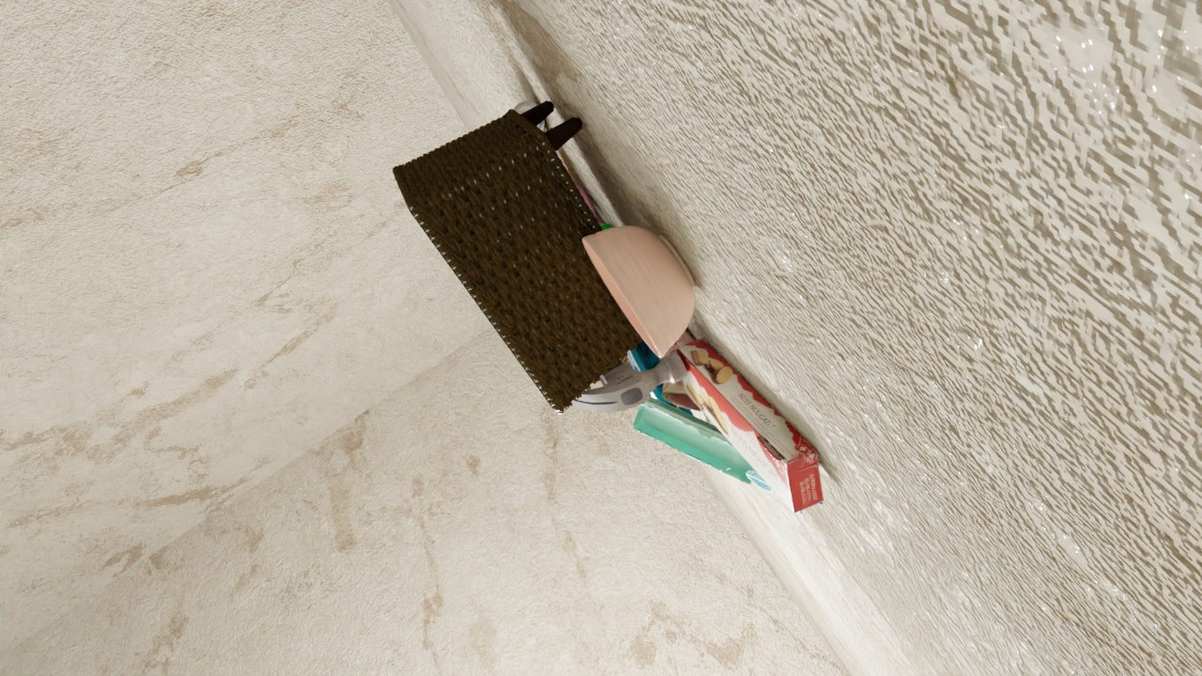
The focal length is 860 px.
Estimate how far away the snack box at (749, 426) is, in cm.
99.3
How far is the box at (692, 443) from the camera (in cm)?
116.1
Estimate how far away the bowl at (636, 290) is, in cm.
92.2
